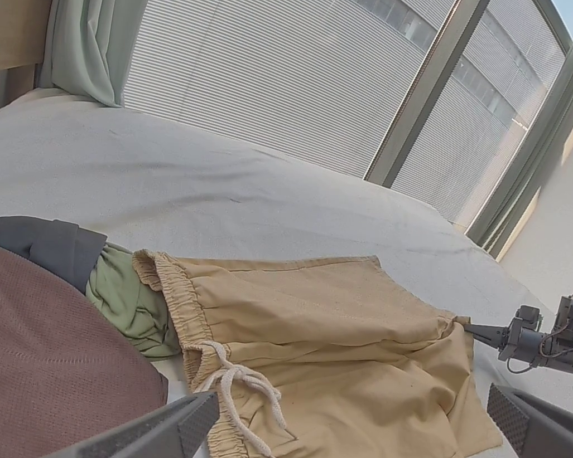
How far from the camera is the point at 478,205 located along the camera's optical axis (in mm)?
1826

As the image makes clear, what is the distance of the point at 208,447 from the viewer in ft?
0.63

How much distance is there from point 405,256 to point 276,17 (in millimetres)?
1073

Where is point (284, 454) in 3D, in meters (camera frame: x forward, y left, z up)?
(0.203, 0.010, -0.188)

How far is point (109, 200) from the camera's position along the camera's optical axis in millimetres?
442

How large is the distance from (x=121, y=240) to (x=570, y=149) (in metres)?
2.44

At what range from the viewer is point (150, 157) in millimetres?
659

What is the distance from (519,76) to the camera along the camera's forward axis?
137.5cm

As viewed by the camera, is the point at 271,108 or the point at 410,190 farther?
the point at 410,190

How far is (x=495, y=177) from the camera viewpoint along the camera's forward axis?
171.5 centimetres

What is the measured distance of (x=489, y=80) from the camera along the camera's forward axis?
1344 millimetres

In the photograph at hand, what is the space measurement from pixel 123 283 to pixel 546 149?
234.8cm

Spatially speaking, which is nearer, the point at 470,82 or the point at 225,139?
the point at 225,139

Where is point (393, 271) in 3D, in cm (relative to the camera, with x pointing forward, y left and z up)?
(61.1, -23.7, -9.4)

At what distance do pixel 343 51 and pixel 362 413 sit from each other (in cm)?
139.9

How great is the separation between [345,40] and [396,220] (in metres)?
0.87

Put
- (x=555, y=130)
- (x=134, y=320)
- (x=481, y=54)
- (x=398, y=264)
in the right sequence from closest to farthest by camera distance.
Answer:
1. (x=134, y=320)
2. (x=398, y=264)
3. (x=481, y=54)
4. (x=555, y=130)

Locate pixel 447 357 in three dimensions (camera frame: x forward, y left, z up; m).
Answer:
(0.348, -0.226, -0.186)

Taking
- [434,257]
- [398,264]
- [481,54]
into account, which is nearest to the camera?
[398,264]

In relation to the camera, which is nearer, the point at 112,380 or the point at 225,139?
the point at 112,380

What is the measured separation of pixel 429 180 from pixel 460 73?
2.151 ft

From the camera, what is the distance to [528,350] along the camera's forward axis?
33.0cm

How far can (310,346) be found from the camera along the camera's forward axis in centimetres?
28.9
